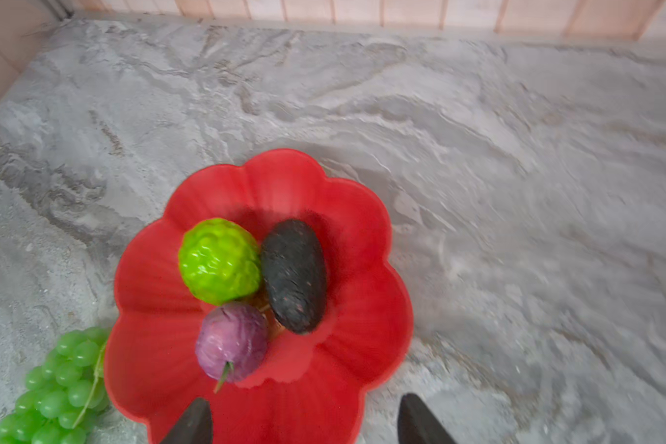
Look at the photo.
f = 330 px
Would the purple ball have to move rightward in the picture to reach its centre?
yes
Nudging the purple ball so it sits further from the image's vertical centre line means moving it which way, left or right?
left
